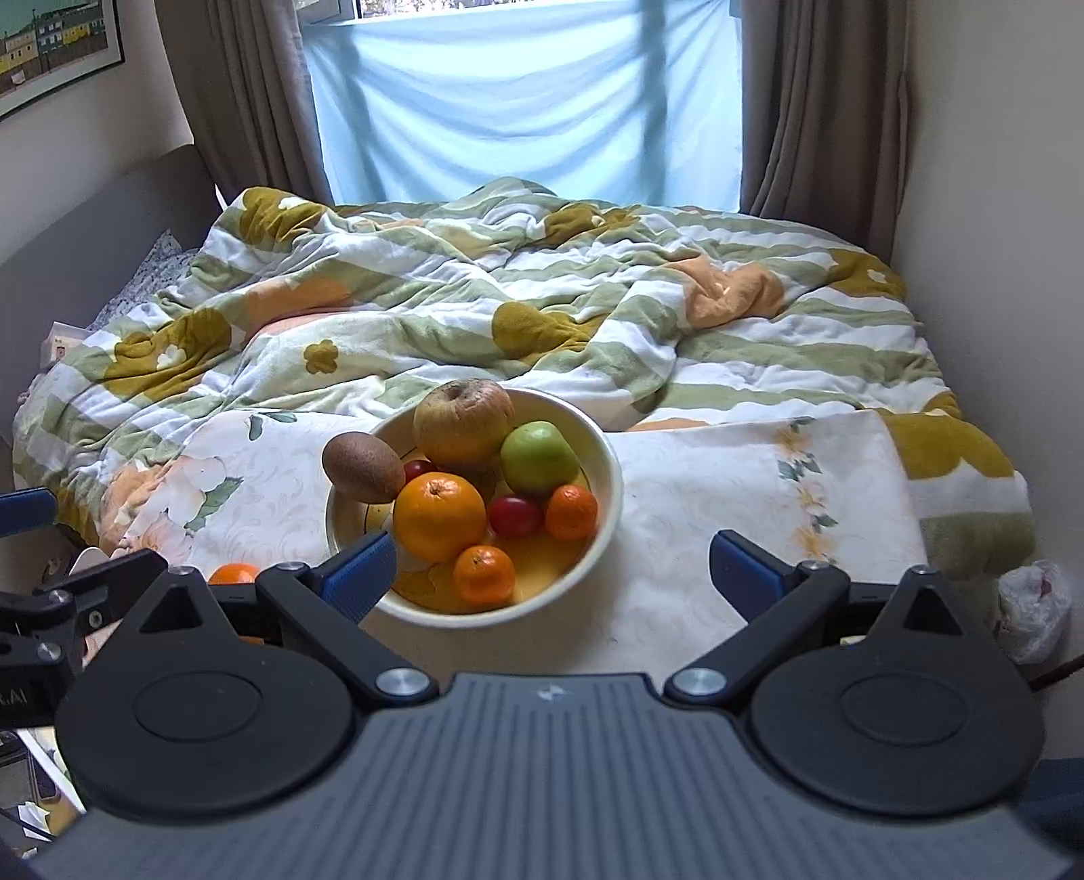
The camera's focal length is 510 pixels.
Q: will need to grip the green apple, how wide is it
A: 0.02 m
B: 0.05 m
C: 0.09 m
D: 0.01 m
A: B: 0.05 m
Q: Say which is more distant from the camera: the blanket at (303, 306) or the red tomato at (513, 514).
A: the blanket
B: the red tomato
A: A: the blanket
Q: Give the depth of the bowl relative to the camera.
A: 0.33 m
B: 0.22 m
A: A: 0.33 m
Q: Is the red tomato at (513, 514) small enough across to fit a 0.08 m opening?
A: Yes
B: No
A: A: Yes
